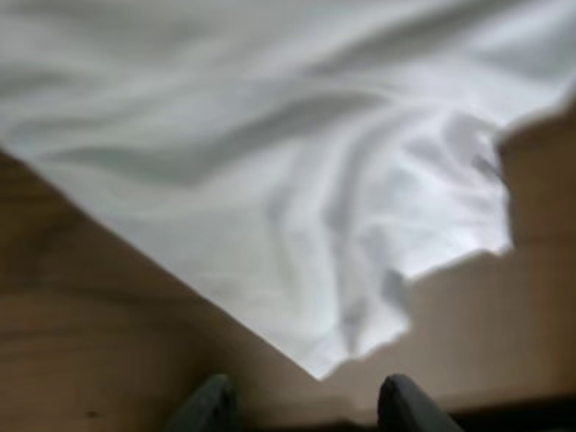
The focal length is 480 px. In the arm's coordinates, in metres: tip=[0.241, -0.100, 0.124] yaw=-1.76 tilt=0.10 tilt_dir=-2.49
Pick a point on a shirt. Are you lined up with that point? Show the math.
Shirt: at (321, 259)
Where the gripper would land: (284, 152)
Gap right in the picture ≈ 0.017 m
Gap up in the picture ≈ -0.059 m
Picture right, in the arm's axes = (cos(yaw), sin(yaw)) = (cos(-1.76), sin(-1.76)) = (-0.188, -0.982)
Picture up, in the arm's axes = (-sin(yaw), cos(yaw)) = (0.982, -0.188)
Move = gap right × picture right + gap up × picture up = 0.017 × (-0.188, -0.982) + (-0.059) × (0.982, -0.188) = (-0.061, -0.006) m
New position = tip + move = (0.241, -0.100) + (-0.061, -0.006) = (0.180, -0.106) m
Distance to move = √((-0.061)² + (-0.006)²) = 0.061 m
Lined up (within 0.02 m)? 0.061 ≥ 0.02, so no
